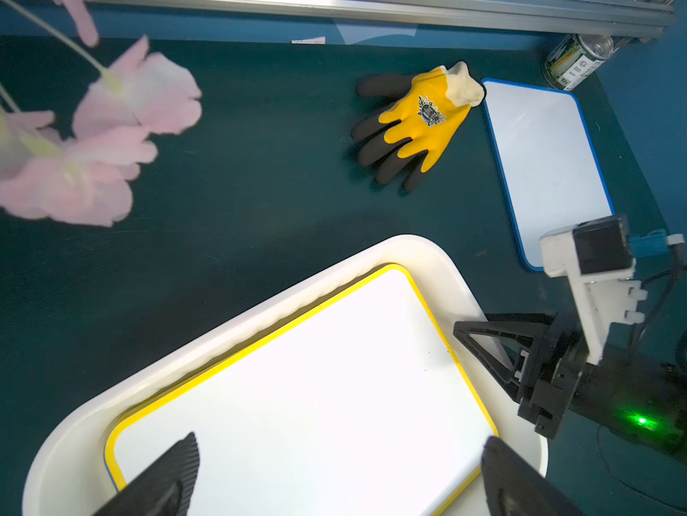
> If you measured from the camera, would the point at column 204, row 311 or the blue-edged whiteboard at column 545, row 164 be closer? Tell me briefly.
Going with the point at column 204, row 311.
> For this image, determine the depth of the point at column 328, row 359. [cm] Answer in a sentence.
The depth is 28.3 centimetres.
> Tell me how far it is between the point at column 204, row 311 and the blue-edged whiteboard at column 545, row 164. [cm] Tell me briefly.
51.5 centimetres or so.
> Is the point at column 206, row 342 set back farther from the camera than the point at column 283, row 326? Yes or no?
no
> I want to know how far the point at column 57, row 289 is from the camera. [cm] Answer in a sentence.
Its depth is about 24.6 centimetres.
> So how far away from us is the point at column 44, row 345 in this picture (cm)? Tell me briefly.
Around 23.4 centimetres.
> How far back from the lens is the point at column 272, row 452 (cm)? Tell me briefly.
Roughly 25.2 centimetres from the viewpoint.
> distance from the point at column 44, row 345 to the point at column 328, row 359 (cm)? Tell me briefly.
Roughly 24.2 centimetres in a straight line.
